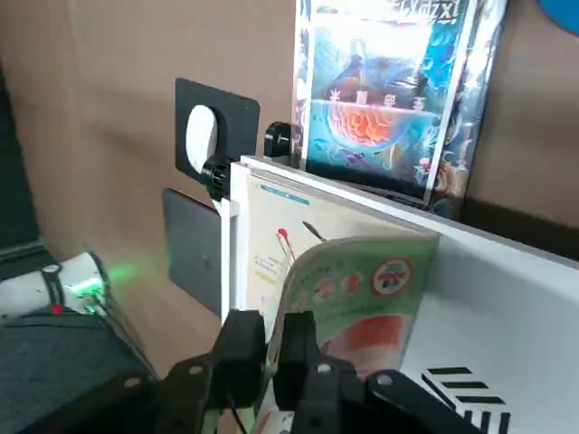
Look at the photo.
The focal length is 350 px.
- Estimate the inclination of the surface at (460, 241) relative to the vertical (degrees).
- ~89°
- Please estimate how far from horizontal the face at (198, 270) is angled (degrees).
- ~1°
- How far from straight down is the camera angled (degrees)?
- ~45°
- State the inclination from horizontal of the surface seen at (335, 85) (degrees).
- ~19°
